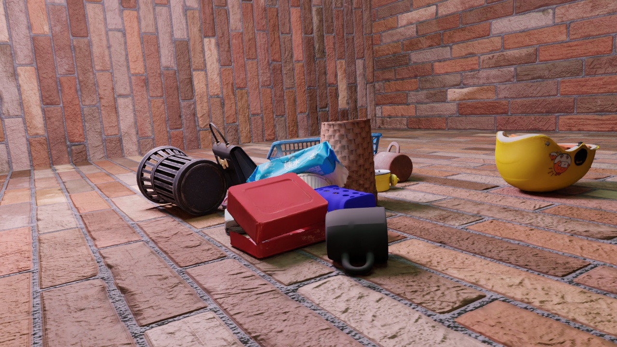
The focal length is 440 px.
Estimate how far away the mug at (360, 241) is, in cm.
69.4
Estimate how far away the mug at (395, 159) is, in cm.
138.5
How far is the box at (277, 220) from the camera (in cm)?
81.6
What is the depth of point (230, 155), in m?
1.081
